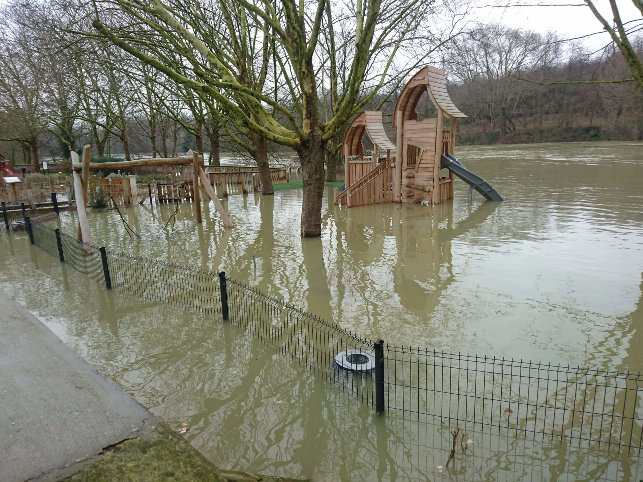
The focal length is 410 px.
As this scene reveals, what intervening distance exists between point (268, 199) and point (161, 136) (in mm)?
18637

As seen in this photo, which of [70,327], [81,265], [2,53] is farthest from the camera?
[2,53]

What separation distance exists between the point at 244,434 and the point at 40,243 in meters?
11.7

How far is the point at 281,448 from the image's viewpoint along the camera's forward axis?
3777 millimetres

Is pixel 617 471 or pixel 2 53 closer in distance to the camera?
pixel 617 471

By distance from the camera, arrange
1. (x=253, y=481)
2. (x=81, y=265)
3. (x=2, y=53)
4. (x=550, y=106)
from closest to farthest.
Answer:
(x=253, y=481) < (x=81, y=265) < (x=2, y=53) < (x=550, y=106)

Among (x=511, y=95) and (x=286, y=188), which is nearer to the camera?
(x=286, y=188)

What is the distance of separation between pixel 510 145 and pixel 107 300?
2477 inches

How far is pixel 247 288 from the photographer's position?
21.5 feet

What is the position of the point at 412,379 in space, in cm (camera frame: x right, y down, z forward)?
(107, 163, 482)

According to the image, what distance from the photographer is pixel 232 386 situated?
4.78 metres

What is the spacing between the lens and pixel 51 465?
123 inches

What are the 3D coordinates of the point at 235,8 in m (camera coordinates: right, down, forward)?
(-3.02, -8.20, 14.44)

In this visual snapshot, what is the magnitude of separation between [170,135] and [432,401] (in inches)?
1461

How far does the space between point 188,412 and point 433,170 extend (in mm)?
14989

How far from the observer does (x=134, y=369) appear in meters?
5.21

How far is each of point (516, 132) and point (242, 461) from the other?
231ft

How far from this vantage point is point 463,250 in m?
10.3

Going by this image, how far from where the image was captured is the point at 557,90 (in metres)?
62.3

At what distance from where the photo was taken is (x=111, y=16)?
13531 millimetres

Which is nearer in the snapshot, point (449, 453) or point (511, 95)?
point (449, 453)

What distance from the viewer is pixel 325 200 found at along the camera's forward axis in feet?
68.6

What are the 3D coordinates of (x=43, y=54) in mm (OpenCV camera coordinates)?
(-7478, -5017, 11008)
